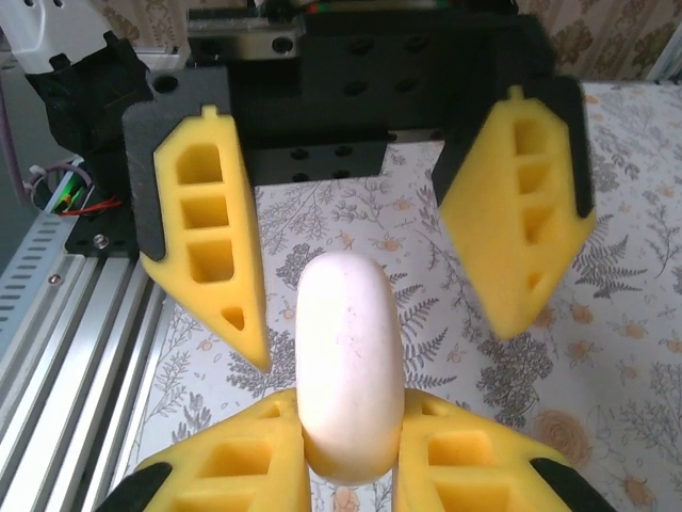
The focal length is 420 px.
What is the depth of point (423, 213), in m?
0.438
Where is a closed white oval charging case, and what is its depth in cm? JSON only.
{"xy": [350, 353], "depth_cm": 7.3}
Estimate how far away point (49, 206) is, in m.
0.437
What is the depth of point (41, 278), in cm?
37.6
